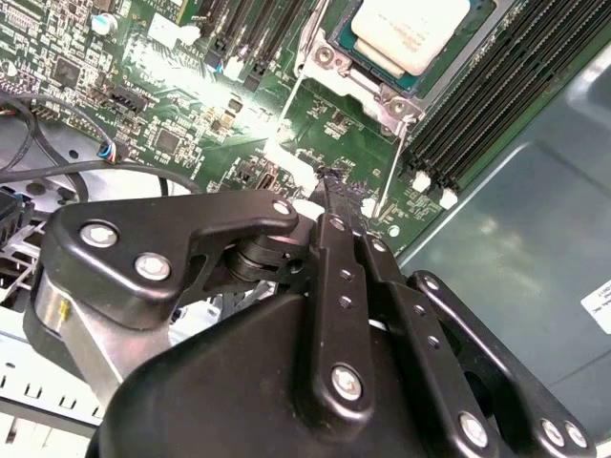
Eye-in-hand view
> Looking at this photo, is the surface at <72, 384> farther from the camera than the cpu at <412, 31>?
Yes
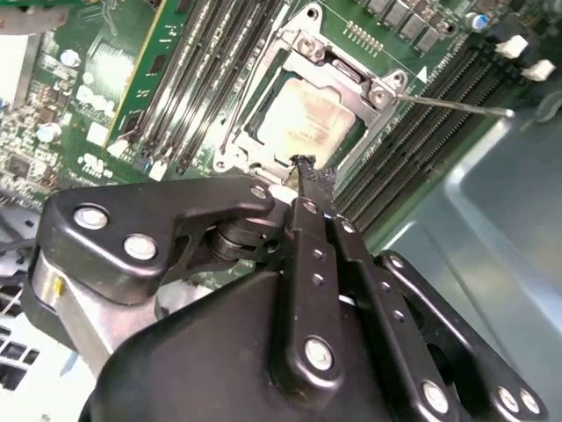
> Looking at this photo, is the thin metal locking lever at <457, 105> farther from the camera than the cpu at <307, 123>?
No
